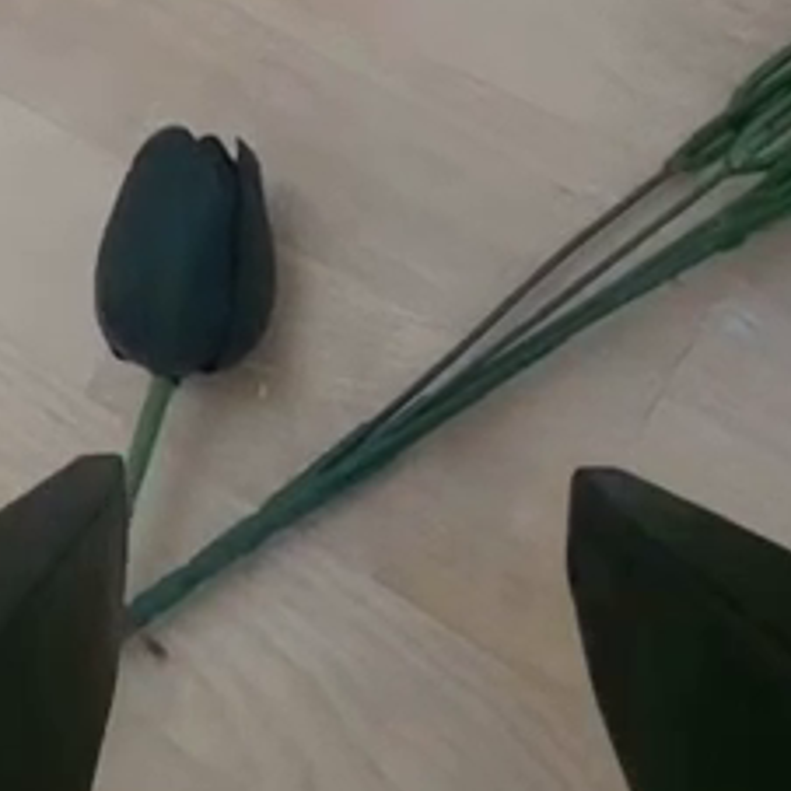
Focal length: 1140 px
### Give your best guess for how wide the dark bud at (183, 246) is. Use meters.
My estimate is 0.032 m.

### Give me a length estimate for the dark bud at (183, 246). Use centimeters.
Estimated 4.5 cm.

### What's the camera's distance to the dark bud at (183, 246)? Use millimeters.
Somewhere near 205 mm.

